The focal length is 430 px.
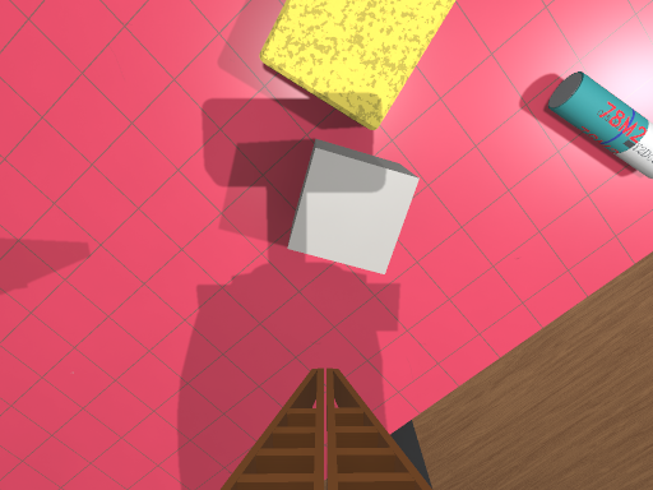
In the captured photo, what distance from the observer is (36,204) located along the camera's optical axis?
236 mm

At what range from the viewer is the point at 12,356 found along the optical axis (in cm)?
26.6

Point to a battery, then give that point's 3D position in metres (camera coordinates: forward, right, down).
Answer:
(605,120), at (0.208, 0.136, -0.061)

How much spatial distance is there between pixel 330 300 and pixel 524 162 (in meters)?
0.14

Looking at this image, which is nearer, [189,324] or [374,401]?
[189,324]

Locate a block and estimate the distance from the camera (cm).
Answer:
(351, 207), 19.1 cm

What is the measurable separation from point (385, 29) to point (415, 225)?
104 mm

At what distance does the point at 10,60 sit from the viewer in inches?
8.37

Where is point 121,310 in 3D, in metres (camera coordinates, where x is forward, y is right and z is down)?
(0.258, -0.124, 0.040)

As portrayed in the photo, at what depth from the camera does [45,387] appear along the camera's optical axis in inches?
10.77

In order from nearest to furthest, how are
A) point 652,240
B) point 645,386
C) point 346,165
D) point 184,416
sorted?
1. point 346,165
2. point 652,240
3. point 184,416
4. point 645,386

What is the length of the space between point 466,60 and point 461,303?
0.451 ft

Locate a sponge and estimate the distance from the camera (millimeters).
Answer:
(352, 50), 187 millimeters

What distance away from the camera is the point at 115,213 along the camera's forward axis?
23.9 centimetres

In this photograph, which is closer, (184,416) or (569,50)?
(569,50)

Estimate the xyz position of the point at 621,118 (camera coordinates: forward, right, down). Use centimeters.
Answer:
(20.8, 14.4, -6.2)

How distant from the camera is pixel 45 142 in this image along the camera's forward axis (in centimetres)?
22.5

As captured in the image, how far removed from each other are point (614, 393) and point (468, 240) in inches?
47.00

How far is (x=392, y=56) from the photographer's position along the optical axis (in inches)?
7.42

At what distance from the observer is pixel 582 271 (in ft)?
0.84
